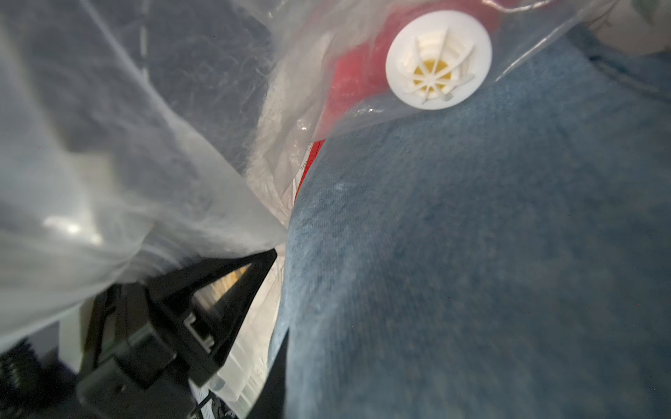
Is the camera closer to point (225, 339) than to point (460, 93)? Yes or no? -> No
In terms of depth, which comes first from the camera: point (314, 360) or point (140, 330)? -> Point (314, 360)
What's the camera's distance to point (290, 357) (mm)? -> 69 mm
